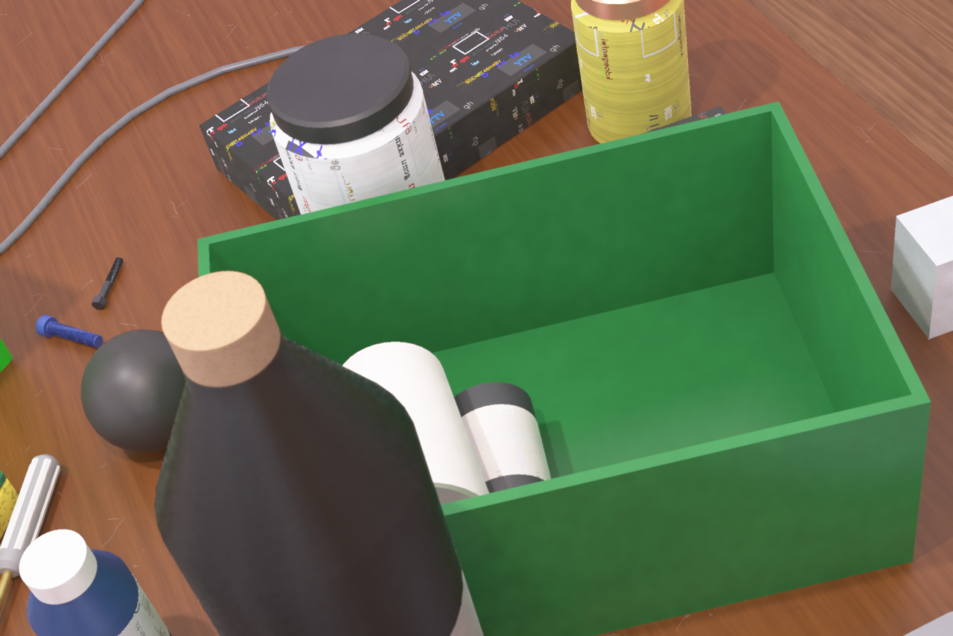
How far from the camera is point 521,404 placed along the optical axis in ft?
2.30

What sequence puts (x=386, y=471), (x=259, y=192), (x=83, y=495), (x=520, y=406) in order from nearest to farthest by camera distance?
(x=386, y=471) → (x=520, y=406) → (x=83, y=495) → (x=259, y=192)

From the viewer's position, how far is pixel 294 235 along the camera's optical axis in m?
0.71

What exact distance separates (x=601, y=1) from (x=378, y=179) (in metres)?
0.17

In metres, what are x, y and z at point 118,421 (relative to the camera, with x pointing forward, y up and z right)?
(0.732, -0.054, -0.187)

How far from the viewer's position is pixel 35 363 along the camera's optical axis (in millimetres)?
837

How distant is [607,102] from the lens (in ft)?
2.76

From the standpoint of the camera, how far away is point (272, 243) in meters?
0.71

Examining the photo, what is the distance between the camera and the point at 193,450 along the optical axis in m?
0.41

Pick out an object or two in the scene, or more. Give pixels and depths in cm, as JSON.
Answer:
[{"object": "bottle", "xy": [83, 591], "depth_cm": 61.2}, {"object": "bolt", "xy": [103, 294], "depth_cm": 85.9}]

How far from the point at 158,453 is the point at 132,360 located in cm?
6.7

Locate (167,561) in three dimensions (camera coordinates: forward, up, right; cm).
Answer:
(72.3, -12.6, -15.9)

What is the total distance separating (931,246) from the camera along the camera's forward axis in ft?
2.32

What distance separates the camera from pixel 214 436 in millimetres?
407

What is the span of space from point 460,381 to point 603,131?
0.20 metres

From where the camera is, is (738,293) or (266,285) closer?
(266,285)

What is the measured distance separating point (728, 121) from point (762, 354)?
13.0cm

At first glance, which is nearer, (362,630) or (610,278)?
(362,630)
